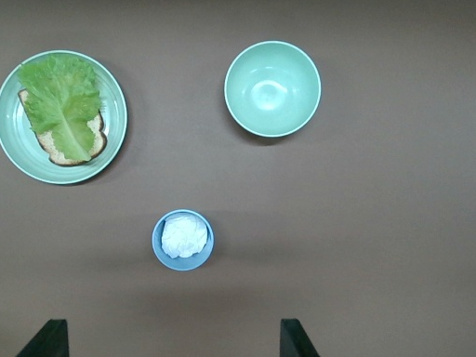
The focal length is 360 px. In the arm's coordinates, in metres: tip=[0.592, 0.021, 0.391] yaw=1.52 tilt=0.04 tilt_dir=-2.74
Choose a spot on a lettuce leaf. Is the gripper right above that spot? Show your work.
Lettuce leaf: at (64, 102)
Spot straight below the gripper: (195, 220)
Error right in the picture ≈ -0.188 m
Error up in the picture ≈ 0.176 m
Picture right, in the arm's axes = (cos(yaw), sin(yaw)) = (cos(1.52), sin(1.52)) = (0.051, 0.999)
Picture up, in the arm's axes = (-sin(yaw), cos(yaw)) = (-0.999, 0.051)
Move = error right × picture right + error up × picture up = -0.188 × (0.051, 0.999) + 0.176 × (-0.999, 0.051) = (-0.185, -0.179) m
Goal = tip + move = (0.592, 0.021) + (-0.185, -0.179) = (0.407, -0.158) m
Length of the move = √((-0.185)² + (-0.179)²) = 0.257 m
Lined up (within 0.02 m)? 0.257 ≥ 0.02, so no
